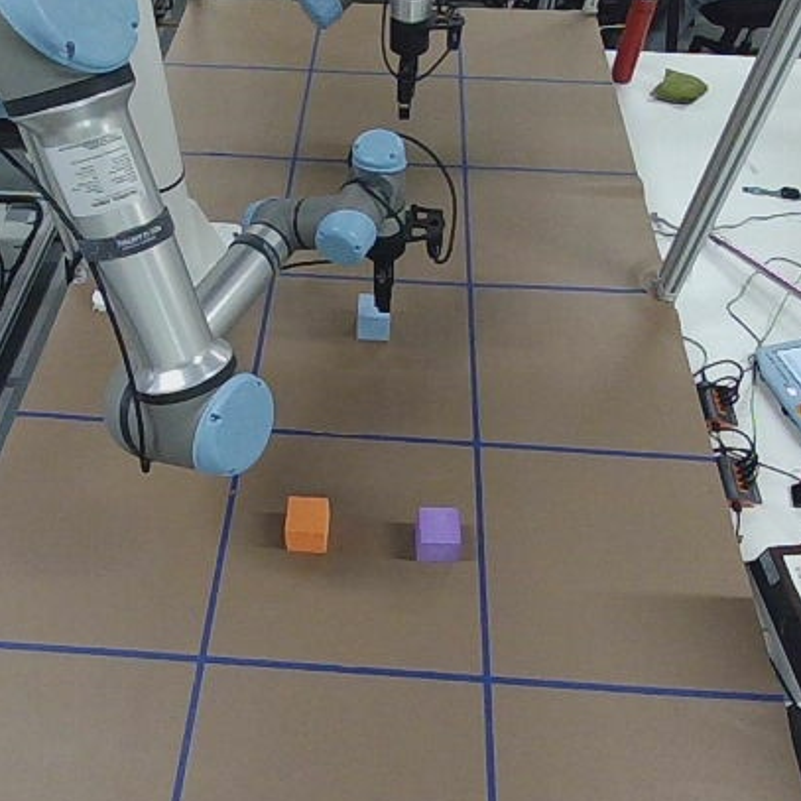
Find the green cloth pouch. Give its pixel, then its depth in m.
(676, 87), 2.041 m
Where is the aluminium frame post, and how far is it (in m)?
(742, 146), 1.157 m
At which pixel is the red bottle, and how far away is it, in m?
(636, 30), 1.987 m
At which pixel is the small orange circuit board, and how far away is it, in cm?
(719, 402), 137.5 cm
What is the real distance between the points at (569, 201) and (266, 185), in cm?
67.8
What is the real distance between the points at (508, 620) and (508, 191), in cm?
102.5
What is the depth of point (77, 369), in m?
1.324
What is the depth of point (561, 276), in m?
1.471
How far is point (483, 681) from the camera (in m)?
1.001
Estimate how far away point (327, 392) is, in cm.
129.5
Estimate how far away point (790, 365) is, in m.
1.438
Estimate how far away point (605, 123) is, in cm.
179.4
